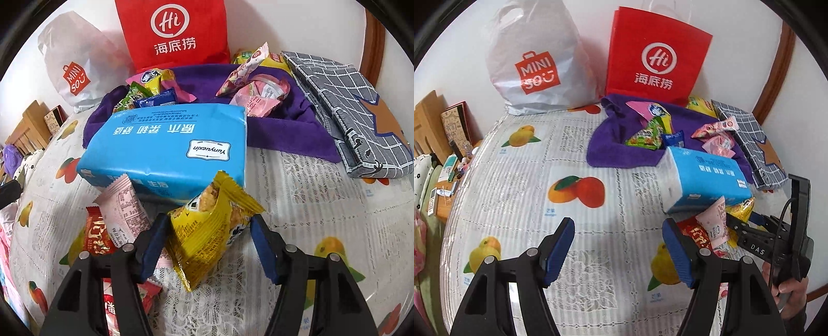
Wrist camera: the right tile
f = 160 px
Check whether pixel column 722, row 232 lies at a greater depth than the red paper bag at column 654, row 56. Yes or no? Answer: No.
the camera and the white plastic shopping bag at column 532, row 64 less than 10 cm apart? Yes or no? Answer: No.
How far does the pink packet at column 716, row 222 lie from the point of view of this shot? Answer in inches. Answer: 7.3 in from the camera.
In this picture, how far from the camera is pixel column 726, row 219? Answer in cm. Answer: 18.9 cm.
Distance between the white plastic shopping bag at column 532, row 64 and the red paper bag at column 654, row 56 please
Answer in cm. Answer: I'd say 26.7 cm.
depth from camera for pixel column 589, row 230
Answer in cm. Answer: Depth: 18.9 cm.
